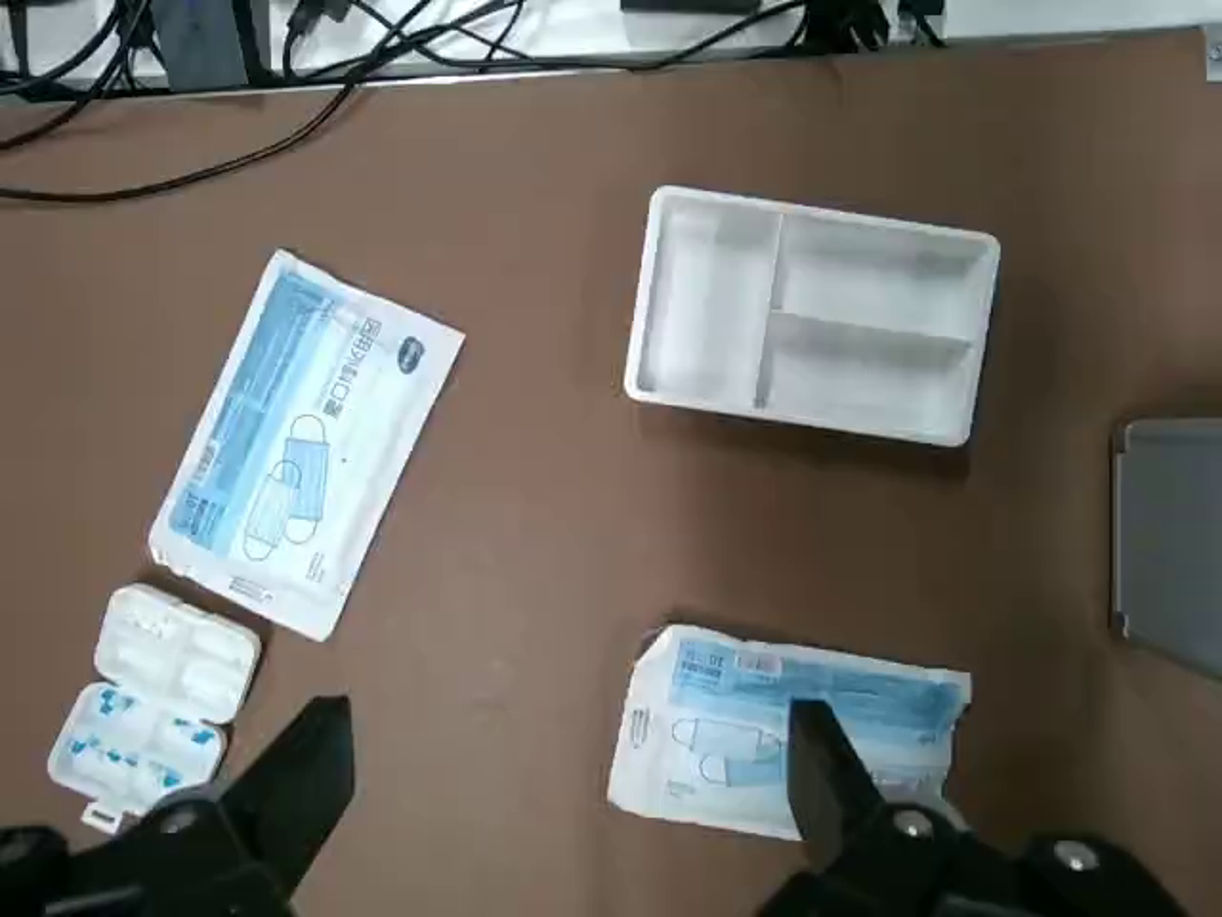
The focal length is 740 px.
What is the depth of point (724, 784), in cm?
52.9
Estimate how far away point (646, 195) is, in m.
0.525
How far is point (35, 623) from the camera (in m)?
0.544
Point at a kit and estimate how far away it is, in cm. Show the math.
Position in the image: (812, 316)
Endpoints: (638, 290), (985, 343)
Apparent size = sqrt((985 - 638)**2 + (343 - 290)**2) = 351 px
Actual size ~ 23.7 cm
Depth = focal length * actual size / apparent size = 740 * 23.7 / 351 = 50.0 cm
